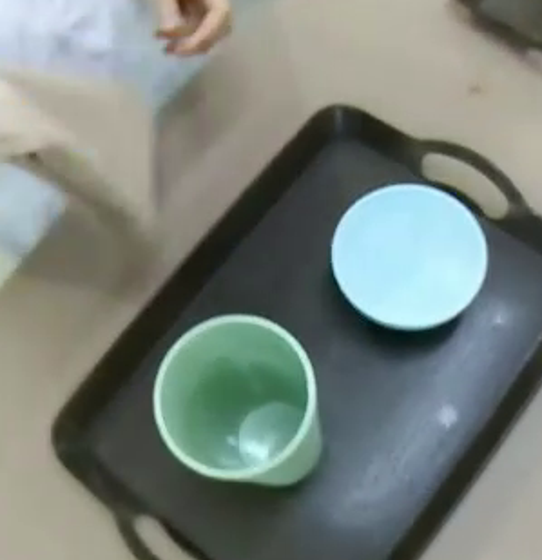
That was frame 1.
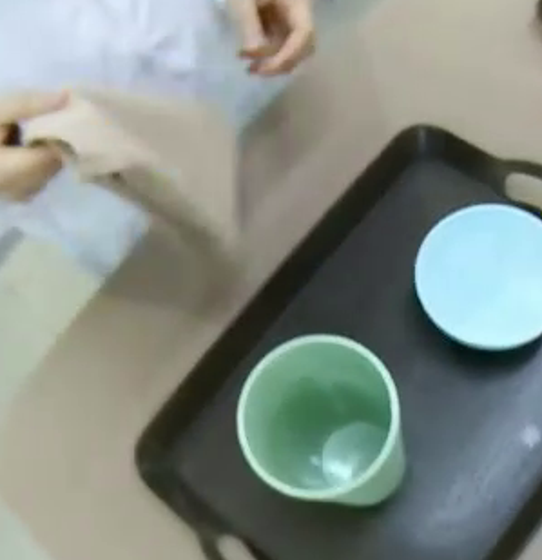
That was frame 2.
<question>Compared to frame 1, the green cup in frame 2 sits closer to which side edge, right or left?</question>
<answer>right</answer>
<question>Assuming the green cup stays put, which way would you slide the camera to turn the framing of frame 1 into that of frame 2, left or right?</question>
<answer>left</answer>
